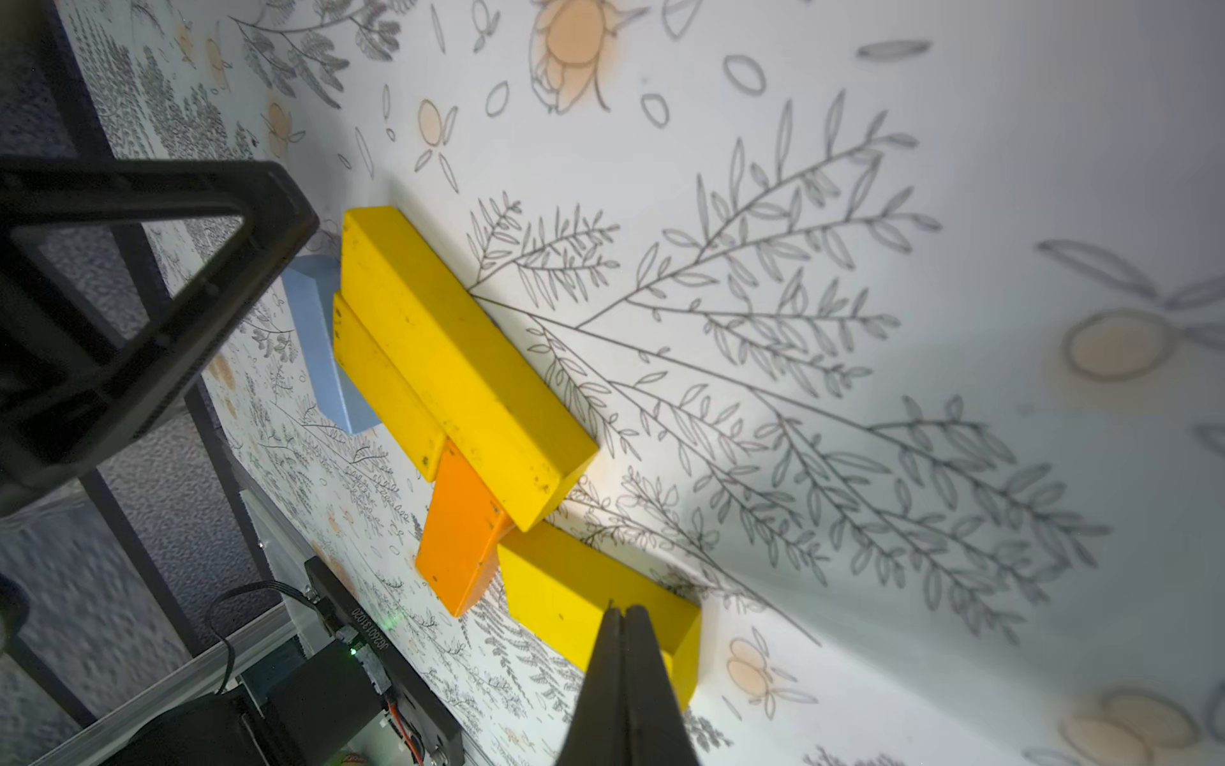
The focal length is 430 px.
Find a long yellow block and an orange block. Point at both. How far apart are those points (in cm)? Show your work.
Long yellow block: pixel (389, 394), depth ≈ 13.6 cm
Orange block: pixel (469, 522), depth ≈ 13.3 cm
Offset across the image ≈ 4.5 cm
Depth offset = 13.6 - 13.3 = 0.3 cm
Straight-line distance = √(offset across the image² + depth offset²) = √(4.5² + 0.3²) = 4.5 cm
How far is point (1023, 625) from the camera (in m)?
0.066
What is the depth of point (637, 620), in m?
0.087
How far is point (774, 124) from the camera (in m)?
0.063
